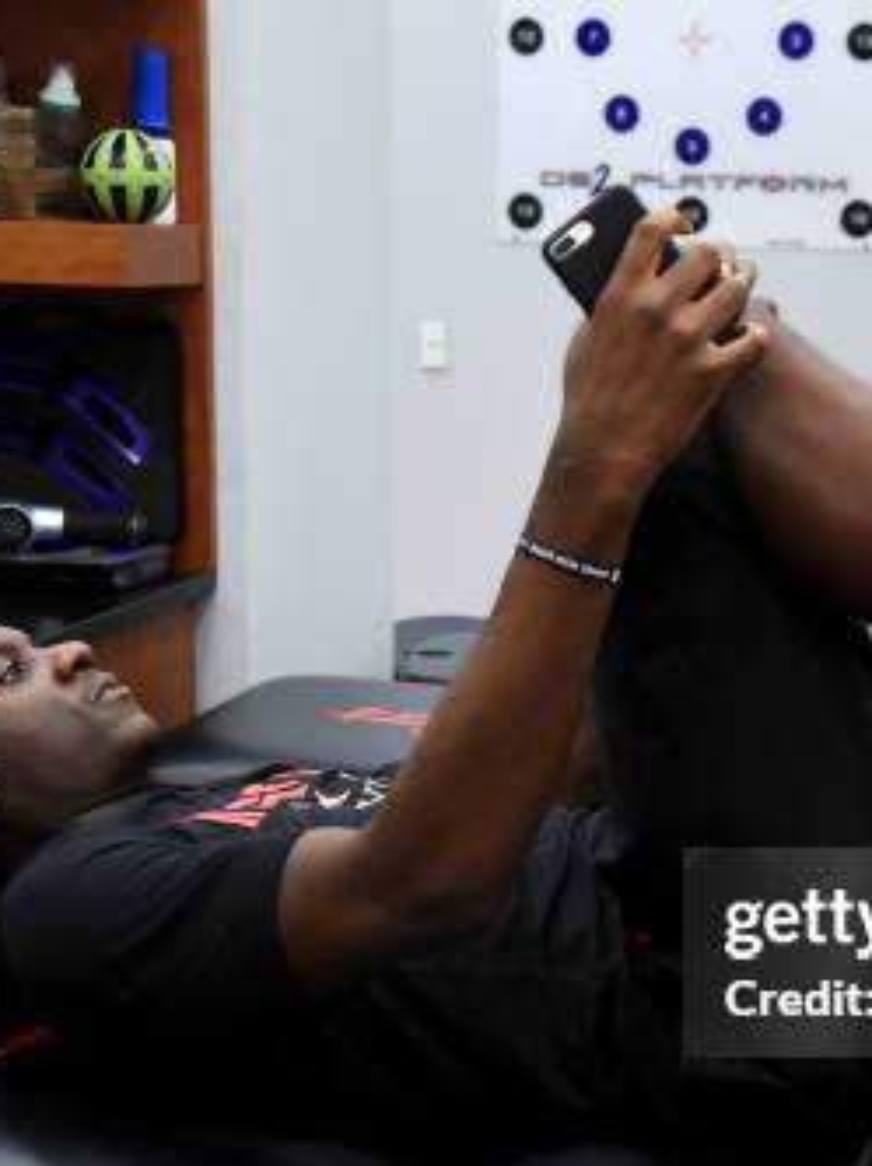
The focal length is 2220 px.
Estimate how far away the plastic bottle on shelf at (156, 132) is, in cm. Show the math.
Edge pixels: (147, 46), (161, 224)
Real span ~ 22.2 cm
Span in pixels = sqrt((161 - 147)**2 + (224 - 46)**2) = 179 px
Distance from the camera = focal length * real span / span in pixels = 2220 * 22.2 / 179 = 275.3 cm
